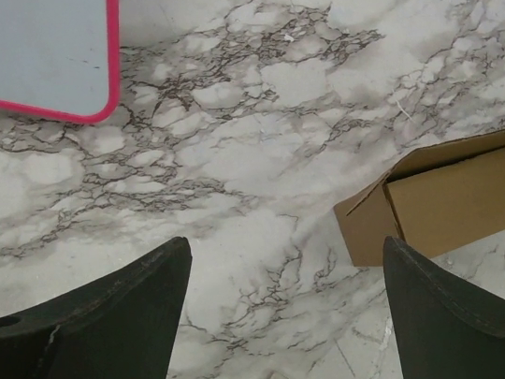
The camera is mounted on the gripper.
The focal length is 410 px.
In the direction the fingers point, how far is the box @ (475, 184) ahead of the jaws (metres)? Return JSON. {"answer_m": 0.085}
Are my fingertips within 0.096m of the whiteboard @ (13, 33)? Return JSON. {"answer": false}
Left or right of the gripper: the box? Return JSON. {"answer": "right"}
